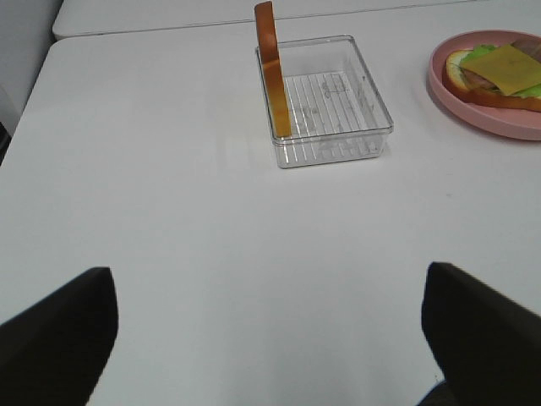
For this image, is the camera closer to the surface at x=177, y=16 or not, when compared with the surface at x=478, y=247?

no

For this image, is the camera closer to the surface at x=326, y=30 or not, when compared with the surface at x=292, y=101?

no

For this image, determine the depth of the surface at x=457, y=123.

52.5 cm

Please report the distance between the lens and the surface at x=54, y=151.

51.5 cm

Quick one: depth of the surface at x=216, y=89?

58.7 cm

